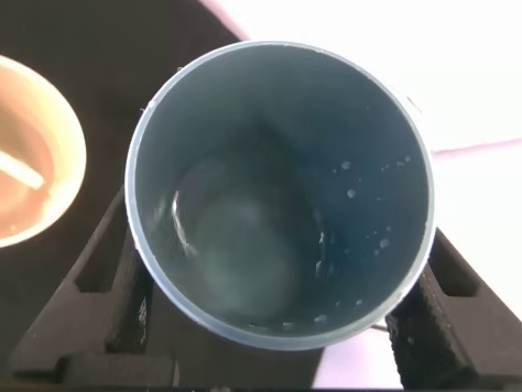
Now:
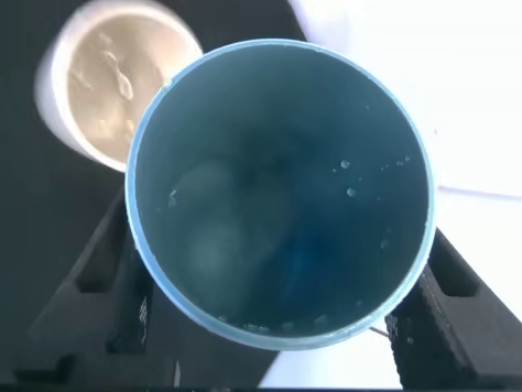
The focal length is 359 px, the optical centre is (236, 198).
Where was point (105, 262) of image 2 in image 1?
on the gripper
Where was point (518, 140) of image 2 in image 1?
[508, 71]
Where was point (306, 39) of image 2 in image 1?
[239, 38]
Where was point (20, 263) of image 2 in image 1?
out of view
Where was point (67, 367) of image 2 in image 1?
on the gripper
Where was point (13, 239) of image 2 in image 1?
out of view
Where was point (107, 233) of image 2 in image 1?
on the gripper
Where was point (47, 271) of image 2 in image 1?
out of view
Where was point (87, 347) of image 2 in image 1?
on the gripper
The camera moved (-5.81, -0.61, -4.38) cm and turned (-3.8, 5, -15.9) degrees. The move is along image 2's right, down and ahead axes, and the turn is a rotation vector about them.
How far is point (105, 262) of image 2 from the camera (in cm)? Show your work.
Same point in image 1: it moves with the camera, so can't triangulate
Estimated depth: about 8.6 cm
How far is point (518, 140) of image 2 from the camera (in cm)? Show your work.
Same point in image 1: (508, 71)
Lens distortion: small
Corrected for the turn = (508, 71) rotated by (3.8, -5, 15.9) degrees = (492, 125)
Shift in x = 492 - 518 = -26 px
Pixels from centre = 492 - 236 = 256 px
Depth = (focal length * move right - pixels from centre * move ahead) / shift = (359 * (-5.81) - 256 * (-4.38)) / (-26) = (-2085.79 - (-1121.28)) / (-26) = -964.51 / (-26) = 37.1 cm
